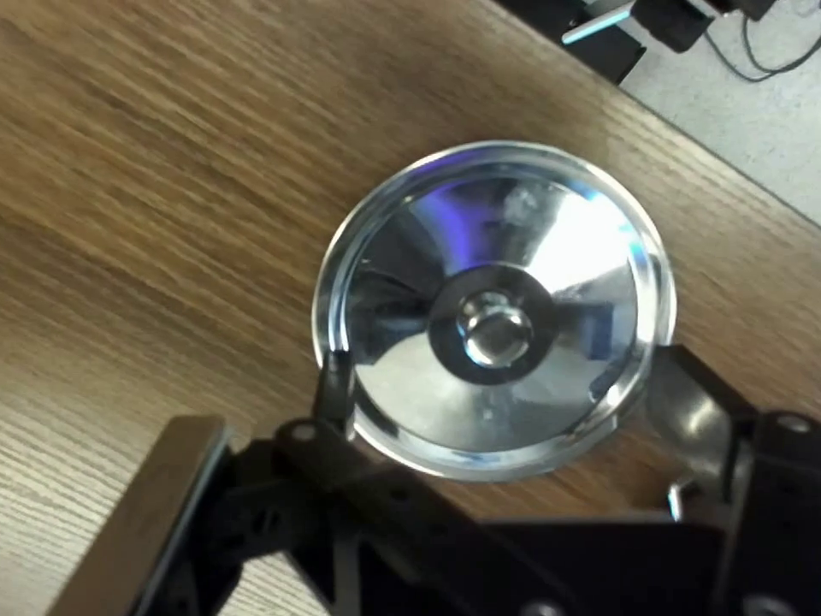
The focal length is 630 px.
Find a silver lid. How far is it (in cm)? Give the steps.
Position in the image: (491, 411)
Edges: (452, 148), (533, 474)
Apparent span = sqrt((533 - 452)^2 + (474 - 148)^2) = 336 px
Physical span ≈ 9.4 cm
Depth = focal length * physical span / apparent span = 630 * 9.4 / 336 = 17.6 cm
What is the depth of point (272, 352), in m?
0.176
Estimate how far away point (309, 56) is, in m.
0.153
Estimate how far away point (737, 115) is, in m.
0.845
